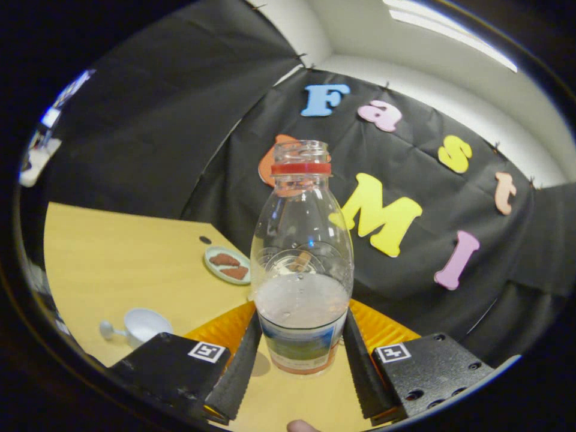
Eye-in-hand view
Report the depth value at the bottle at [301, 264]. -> 95 mm
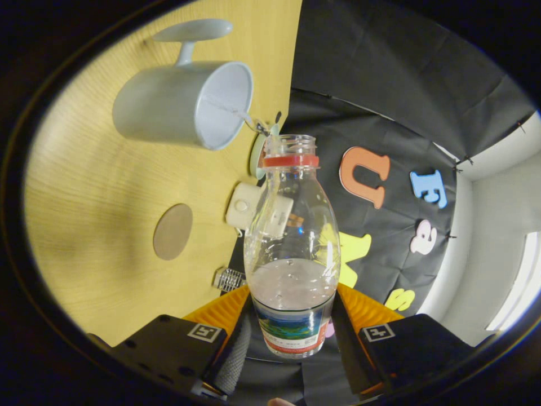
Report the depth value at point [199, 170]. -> 305 mm
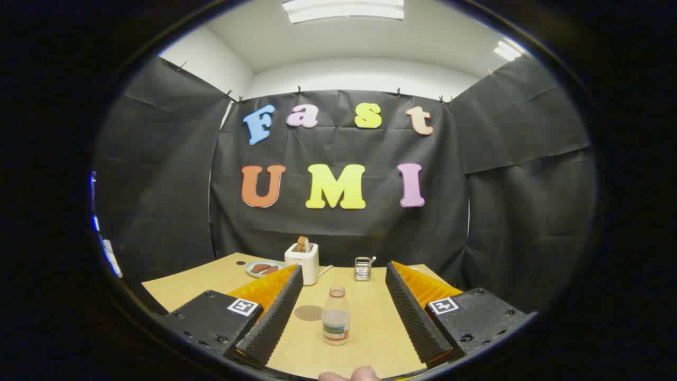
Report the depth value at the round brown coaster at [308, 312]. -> 409 mm
